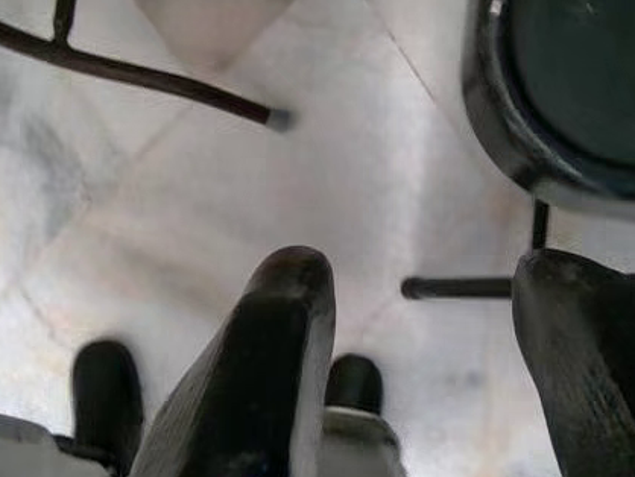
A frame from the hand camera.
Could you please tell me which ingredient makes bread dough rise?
yeast
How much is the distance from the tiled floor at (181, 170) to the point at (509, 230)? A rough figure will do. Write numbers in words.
Thirty-seven centimetres
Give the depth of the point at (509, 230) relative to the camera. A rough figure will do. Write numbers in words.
Sixty-five centimetres
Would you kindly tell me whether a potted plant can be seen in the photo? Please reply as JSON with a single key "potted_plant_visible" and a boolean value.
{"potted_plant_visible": false}
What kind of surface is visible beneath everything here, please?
a pale, marble-like tiled floor
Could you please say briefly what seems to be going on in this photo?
moving above the floor near some furniture
